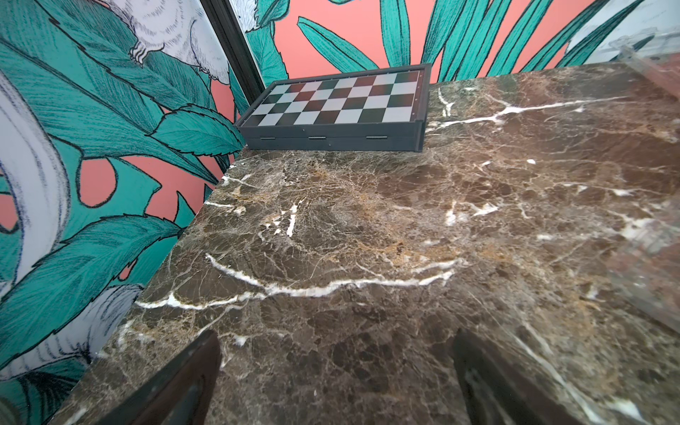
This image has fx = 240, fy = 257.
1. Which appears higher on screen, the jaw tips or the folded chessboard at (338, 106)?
the folded chessboard at (338, 106)
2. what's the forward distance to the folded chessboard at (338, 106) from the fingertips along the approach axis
10.1 inches
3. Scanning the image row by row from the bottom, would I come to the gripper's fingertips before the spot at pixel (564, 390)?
no
